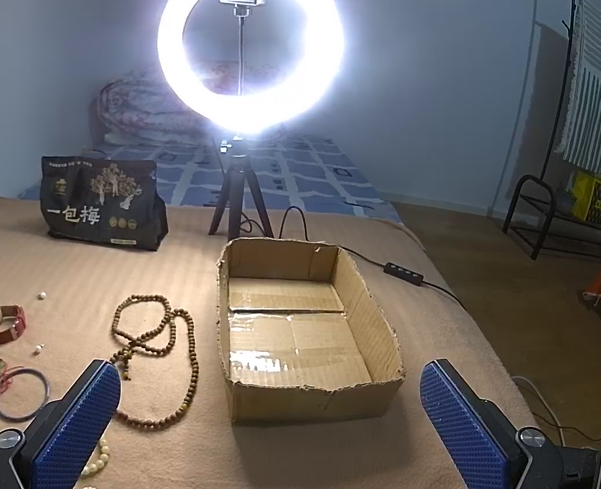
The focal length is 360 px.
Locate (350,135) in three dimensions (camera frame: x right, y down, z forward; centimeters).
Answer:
(26.4, -56.2, 178.6)

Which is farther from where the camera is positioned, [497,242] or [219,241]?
[497,242]

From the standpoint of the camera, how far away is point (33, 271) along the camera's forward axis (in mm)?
438

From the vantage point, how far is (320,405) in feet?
0.958

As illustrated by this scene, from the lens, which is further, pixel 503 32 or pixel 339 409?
pixel 503 32

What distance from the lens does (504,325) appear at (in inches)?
42.65

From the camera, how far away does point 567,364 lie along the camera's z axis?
0.916 m

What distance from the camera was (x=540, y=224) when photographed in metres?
2.052

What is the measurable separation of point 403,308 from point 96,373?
47.8 centimetres

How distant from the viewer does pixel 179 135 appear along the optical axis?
3.942 ft

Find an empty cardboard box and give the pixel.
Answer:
[307, 325]

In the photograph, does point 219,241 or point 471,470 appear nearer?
point 471,470

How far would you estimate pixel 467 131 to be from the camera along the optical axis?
71.52 inches

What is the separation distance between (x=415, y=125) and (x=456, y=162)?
0.345 meters

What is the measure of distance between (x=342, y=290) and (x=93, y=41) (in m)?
1.240

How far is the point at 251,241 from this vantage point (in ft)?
1.611

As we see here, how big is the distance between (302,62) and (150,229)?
344mm

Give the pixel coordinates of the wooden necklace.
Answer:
(162, 337)

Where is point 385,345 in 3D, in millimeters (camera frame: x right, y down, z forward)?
(91, 106, 363)
